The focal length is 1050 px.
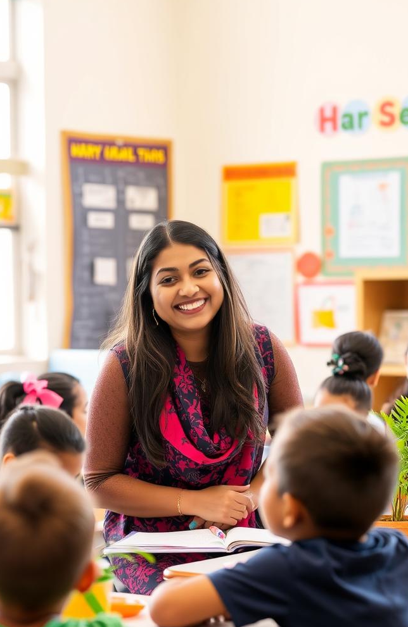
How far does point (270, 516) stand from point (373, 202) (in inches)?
174

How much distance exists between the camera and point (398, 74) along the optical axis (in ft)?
18.5

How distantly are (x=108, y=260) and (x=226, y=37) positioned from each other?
1507 mm

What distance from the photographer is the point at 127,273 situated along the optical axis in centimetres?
636

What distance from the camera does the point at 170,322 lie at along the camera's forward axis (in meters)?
2.36

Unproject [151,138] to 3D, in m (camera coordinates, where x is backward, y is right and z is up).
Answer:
(-6.43, -0.32, 1.06)

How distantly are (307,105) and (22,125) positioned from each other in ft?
5.40

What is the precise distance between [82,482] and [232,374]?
618 millimetres

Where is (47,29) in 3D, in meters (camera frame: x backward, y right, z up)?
(-5.97, -0.88, 1.60)

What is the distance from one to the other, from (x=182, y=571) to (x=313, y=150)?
4447 millimetres

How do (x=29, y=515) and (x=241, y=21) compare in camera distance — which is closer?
(x=29, y=515)

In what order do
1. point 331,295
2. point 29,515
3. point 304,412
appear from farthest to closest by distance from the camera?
point 331,295
point 304,412
point 29,515

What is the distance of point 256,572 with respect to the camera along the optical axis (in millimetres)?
1496

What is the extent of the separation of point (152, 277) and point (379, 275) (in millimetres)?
2846

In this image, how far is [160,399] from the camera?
2.32m

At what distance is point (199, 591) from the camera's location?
1519 mm

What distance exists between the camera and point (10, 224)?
6124 mm

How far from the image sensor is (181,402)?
2325 mm

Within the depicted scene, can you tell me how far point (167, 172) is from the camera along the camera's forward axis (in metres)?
6.54

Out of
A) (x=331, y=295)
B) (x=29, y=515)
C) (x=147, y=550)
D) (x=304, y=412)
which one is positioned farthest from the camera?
(x=331, y=295)

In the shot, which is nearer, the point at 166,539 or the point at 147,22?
the point at 166,539

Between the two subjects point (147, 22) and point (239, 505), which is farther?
point (147, 22)

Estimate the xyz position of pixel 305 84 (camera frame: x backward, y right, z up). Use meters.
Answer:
(-6.00, 0.57, 1.29)
